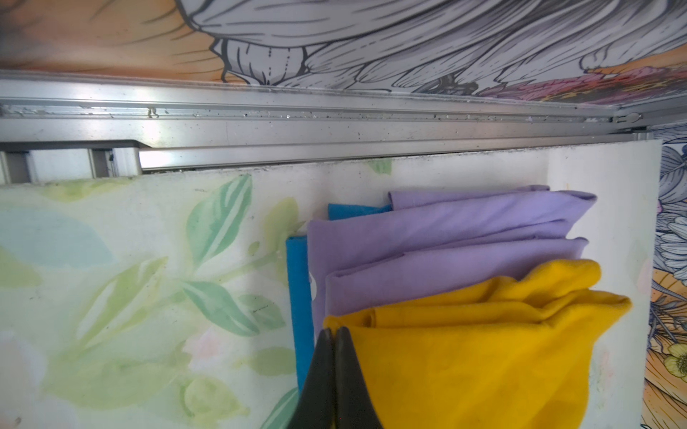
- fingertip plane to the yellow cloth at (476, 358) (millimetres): 11
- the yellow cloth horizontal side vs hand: right
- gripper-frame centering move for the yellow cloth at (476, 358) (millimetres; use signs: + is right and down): 69, 25
